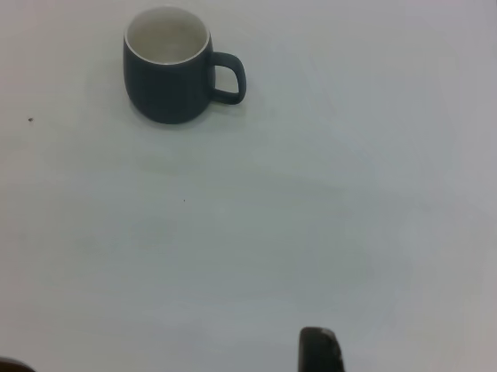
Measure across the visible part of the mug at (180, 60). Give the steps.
True size ≈ 9.5 cm
Edges: (125, 80), (213, 49)
Size in the image = √((213 − 125)² + (80 − 49)²) = 93 px
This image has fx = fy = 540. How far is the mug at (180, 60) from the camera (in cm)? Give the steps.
Depth = focal length × true size ÷ size in the image = 540 × 9.5 ÷ 93 = 55.2 cm
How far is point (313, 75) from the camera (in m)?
0.618
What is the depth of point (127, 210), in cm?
52.5
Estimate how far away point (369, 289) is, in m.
0.497
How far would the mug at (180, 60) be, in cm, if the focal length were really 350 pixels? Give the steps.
Depth = focal length × true size ÷ size in the image = 350 × 9.5 ÷ 93 = 35.8 cm
